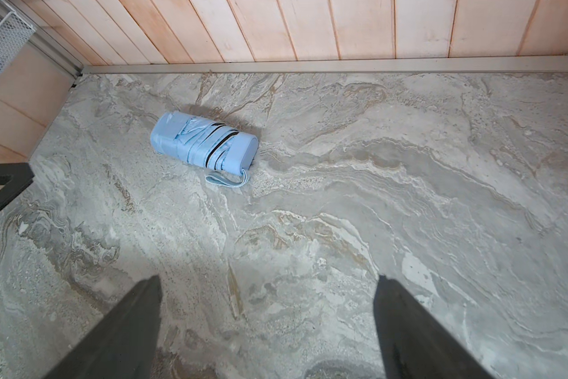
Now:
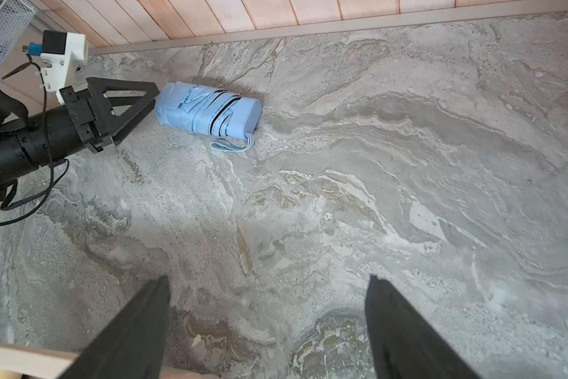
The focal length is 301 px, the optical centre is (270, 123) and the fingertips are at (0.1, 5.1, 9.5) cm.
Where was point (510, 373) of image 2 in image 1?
out of view
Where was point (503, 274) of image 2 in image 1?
[493, 334]
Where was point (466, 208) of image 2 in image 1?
[458, 263]
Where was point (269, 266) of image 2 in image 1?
[260, 310]
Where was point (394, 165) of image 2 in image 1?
[387, 213]
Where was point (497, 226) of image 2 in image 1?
[488, 284]
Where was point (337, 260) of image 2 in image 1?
[329, 308]
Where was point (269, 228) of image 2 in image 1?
[262, 270]
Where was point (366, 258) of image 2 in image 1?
[358, 309]
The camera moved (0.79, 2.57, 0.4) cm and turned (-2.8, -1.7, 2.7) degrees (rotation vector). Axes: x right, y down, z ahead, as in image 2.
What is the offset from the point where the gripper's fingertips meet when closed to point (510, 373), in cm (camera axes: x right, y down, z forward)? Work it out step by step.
In image 1: out of view, so can't triangulate
Depth: about 21.5 cm
Right of the camera: about 17.3 cm
Down from the camera: about 16.7 cm
From the fingertips = (right, down, depth) - fingertips = (17.3, 16.7, 21.5) - (0.1, 5.1, 9.5) = (17.2, 11.6, 12.0) cm
Is that point where the fingertips would close? no
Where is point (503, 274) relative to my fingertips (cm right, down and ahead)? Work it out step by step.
In image 1: (493, 334)
Lens distortion: small, but non-square pixels can throw off triangulation
Depth: about 23.8 cm
Right of the camera: about 18.5 cm
Down from the camera: about 11.2 cm
From the fingertips = (right, down, depth) - fingertips = (18.5, 11.2, 23.8) - (0.1, 5.1, 9.5) = (18.4, 6.1, 14.3) cm
Is that point where the fingertips would close? no
